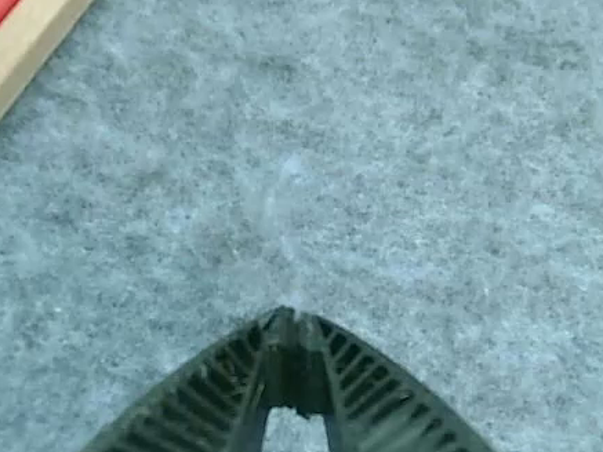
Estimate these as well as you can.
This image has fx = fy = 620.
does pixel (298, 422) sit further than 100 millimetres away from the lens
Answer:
yes
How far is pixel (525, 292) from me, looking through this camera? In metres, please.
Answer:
around 0.16 metres
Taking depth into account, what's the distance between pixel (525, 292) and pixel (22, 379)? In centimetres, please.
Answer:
around 12 centimetres
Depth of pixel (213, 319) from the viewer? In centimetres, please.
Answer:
around 15 centimetres
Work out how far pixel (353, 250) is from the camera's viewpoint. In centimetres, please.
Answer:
around 15 centimetres
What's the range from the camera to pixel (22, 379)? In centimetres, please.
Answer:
around 14 centimetres
